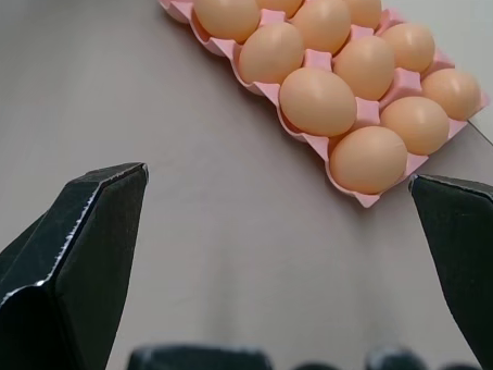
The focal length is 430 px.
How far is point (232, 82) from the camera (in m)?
0.313
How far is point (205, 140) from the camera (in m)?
0.282
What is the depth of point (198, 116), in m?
0.292
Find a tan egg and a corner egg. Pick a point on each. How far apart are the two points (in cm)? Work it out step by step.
Tan egg: at (225, 5), depth ≈ 28.4 cm
Corner egg: at (270, 54), depth ≈ 27.0 cm
Offset across the image ≈ 4.6 cm
Depth offset = 28.4 - 27.0 = 1.4 cm
Distance = √(offset across the image² + depth offset²) = √(4.6² + 1.4²) = 4.8 cm
